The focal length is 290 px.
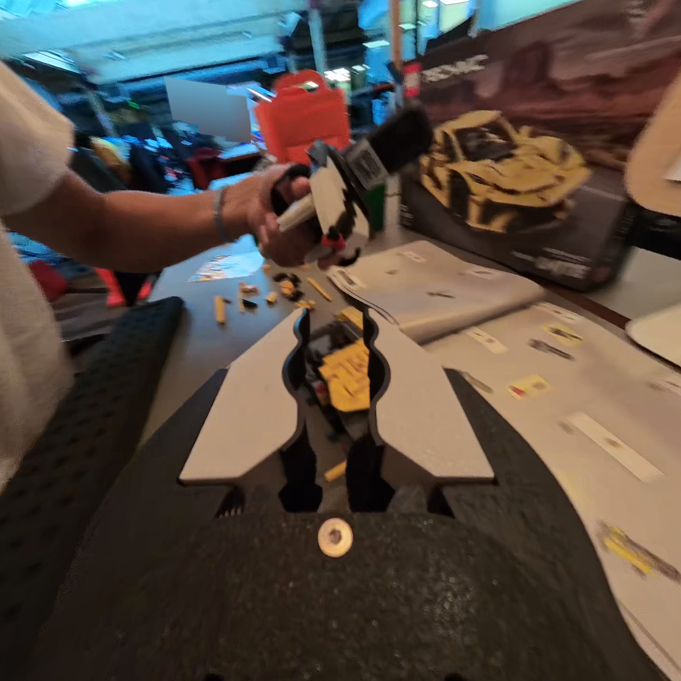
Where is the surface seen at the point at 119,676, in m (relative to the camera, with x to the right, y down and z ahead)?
(-0.028, 0.043, 0.036)

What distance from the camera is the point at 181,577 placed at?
0.147 ft

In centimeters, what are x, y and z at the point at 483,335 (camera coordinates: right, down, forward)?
(15.5, -0.6, 31.1)

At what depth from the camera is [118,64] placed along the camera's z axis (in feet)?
15.72

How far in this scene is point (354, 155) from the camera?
0.29m

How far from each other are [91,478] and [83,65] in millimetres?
7706

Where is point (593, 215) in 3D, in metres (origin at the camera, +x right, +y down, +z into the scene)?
(0.274, -0.135, 0.310)

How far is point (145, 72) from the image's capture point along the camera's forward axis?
4951 mm

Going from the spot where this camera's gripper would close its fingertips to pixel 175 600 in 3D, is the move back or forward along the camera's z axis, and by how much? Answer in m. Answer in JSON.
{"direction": "back", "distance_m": 0.110}

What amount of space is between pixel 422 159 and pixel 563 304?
0.34 meters

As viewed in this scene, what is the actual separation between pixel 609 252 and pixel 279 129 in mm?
989

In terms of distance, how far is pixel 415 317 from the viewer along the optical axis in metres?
0.32

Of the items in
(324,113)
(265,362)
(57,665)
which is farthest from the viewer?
(324,113)

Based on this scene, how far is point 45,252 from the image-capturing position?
3458 mm

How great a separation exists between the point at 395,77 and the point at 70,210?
3803 mm

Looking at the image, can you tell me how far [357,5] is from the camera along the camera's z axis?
16.140ft

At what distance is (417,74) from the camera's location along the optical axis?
0.45 m

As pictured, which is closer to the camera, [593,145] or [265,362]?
[265,362]

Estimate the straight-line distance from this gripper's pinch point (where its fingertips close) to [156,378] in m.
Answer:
0.29

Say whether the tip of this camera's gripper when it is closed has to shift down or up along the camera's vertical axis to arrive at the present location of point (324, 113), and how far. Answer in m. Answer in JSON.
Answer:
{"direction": "up", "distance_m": 0.737}

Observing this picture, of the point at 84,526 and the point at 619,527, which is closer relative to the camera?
the point at 619,527

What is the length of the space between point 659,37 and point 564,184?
0.378 ft

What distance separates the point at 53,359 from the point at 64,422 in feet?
0.25

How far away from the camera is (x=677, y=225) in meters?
1.62

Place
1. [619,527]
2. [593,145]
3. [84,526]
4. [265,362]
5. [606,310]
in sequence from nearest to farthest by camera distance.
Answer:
[265,362] < [619,527] < [84,526] < [593,145] < [606,310]

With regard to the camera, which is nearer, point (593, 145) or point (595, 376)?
point (595, 376)

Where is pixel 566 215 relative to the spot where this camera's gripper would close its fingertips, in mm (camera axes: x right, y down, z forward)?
(264, -130, 179)
